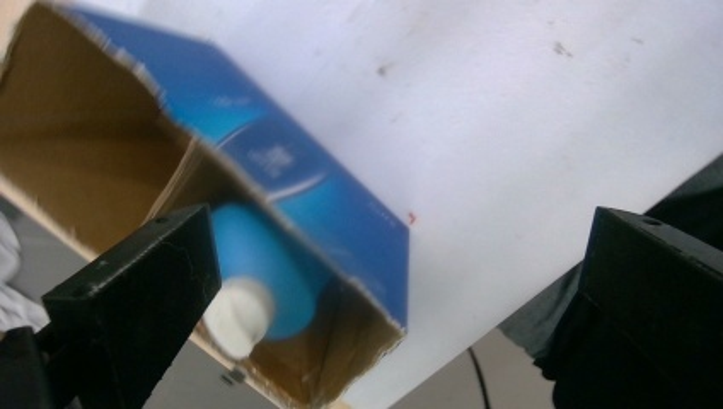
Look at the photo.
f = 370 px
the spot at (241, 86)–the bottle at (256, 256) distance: 6.3 inches
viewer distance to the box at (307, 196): 9.1 inches
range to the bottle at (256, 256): 7.7 inches
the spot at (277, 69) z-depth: 12.9 inches
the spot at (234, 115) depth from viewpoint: 9.4 inches
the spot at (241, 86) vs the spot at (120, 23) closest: the spot at (120, 23)
